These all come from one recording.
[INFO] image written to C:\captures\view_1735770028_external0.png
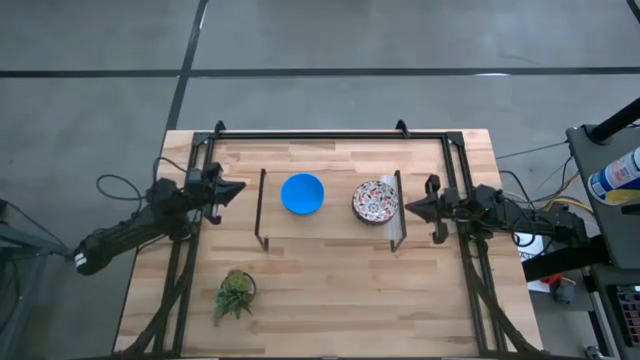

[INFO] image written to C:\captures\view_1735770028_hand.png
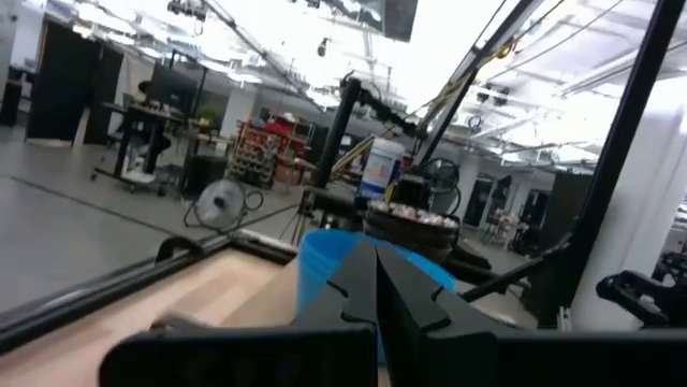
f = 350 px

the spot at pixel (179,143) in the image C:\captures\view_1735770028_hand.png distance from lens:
4.2m
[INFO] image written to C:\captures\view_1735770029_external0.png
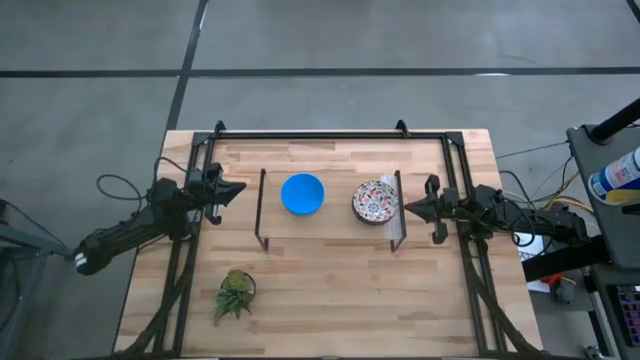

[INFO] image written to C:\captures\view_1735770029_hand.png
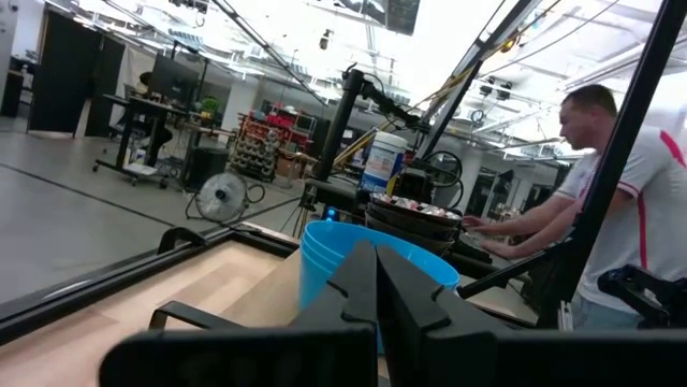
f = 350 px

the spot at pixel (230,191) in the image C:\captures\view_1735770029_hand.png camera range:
3.3m
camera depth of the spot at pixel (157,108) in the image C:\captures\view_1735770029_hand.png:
3.7m
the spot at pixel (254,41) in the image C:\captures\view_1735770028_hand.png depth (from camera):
5.0m
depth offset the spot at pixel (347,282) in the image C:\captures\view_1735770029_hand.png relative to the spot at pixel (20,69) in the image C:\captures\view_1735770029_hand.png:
-3.6m
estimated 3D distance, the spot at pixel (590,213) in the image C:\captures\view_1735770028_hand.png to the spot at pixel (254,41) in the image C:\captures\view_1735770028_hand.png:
5.1m
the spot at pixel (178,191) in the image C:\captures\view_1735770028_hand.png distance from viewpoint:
3.9m
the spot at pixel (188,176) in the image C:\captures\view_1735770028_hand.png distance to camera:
3.9m
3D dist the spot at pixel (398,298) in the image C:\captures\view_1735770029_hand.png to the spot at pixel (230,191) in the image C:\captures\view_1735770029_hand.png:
3.4m
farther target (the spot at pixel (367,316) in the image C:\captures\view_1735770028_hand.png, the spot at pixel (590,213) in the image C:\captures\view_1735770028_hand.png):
the spot at pixel (590,213) in the image C:\captures\view_1735770028_hand.png
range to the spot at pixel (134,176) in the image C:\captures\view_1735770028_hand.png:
3.7m
